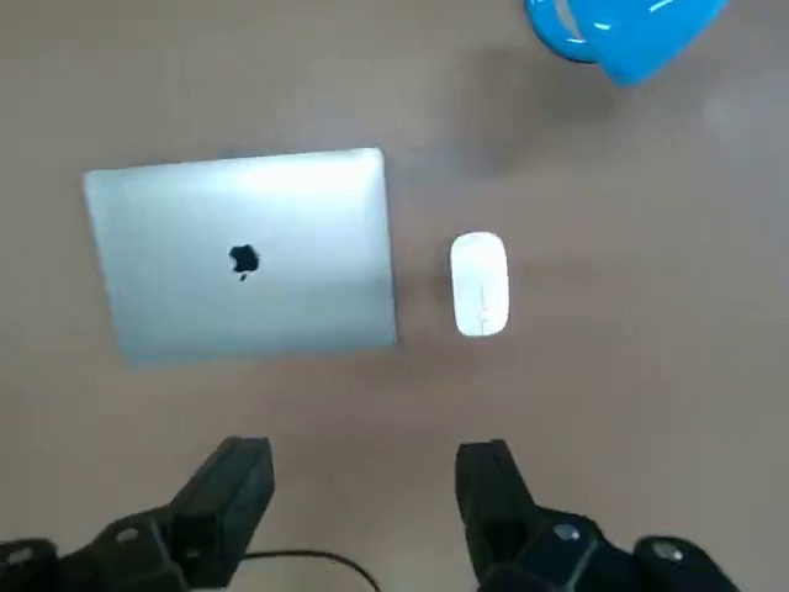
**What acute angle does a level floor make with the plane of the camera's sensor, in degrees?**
11

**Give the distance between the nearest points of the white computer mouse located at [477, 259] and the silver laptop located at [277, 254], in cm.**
6.1

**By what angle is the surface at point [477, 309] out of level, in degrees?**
4

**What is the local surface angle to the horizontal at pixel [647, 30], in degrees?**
29

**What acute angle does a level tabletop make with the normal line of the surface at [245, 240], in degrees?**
90

